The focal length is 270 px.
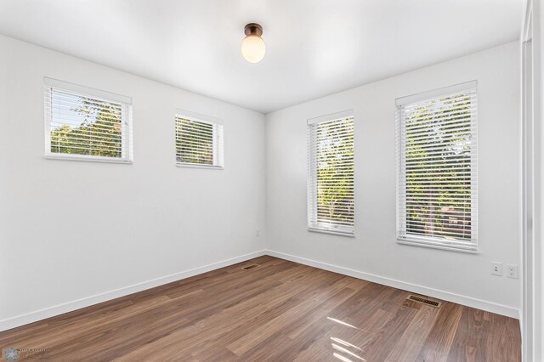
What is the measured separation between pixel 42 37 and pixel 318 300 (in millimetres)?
3736

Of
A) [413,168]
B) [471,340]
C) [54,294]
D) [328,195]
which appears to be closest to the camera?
[471,340]

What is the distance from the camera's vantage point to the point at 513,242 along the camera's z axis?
2521 mm

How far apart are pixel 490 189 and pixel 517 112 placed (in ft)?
2.46

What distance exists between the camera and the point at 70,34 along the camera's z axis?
237 cm

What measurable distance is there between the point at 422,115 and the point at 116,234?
3794mm

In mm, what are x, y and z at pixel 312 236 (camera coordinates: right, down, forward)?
(637, 878, 4199)

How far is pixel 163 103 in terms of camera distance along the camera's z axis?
11.5ft

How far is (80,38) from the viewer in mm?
2432

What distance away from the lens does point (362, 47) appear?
2.62 metres

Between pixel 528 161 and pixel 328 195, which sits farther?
pixel 328 195

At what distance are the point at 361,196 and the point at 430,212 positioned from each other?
0.84 metres

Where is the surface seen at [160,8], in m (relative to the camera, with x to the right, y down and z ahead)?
(-0.86, -1.33, 2.04)

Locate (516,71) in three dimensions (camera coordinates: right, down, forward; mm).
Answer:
(2299, -1028, 2504)

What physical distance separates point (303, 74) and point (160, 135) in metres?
1.97

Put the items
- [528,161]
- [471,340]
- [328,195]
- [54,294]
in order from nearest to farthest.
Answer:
[528,161] → [471,340] → [54,294] → [328,195]

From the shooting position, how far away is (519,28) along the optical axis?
2.30 metres

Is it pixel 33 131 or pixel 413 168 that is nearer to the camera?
pixel 33 131

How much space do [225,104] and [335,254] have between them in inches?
113

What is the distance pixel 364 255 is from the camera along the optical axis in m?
3.57

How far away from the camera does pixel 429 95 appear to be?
9.91ft

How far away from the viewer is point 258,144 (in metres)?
4.81

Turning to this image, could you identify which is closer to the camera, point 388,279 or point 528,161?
point 528,161
